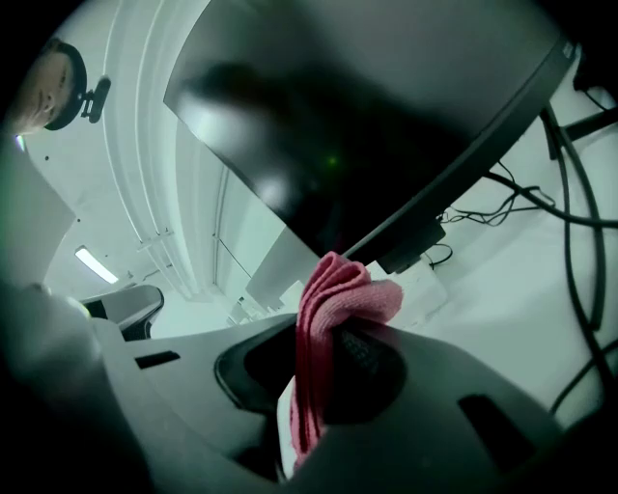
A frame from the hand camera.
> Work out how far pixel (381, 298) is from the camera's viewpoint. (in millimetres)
93 mm.
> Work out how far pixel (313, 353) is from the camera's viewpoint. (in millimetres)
83 mm.
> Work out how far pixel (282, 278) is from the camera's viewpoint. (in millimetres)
688 mm.
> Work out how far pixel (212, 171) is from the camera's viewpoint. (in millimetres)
888 mm.
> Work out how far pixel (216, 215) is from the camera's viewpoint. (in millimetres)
1293 mm.
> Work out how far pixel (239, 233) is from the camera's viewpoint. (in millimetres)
1274 mm.
